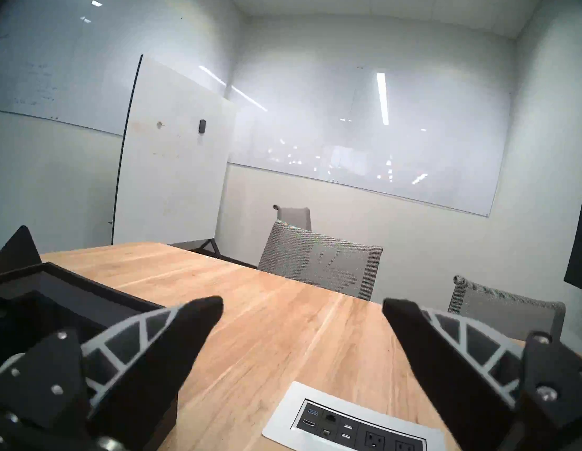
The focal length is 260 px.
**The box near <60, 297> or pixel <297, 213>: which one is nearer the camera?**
The box near <60, 297> is in front.

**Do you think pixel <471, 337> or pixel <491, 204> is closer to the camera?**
Pixel <471, 337>, by the look of it.

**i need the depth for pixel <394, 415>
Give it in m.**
I'd estimate 0.35 metres.

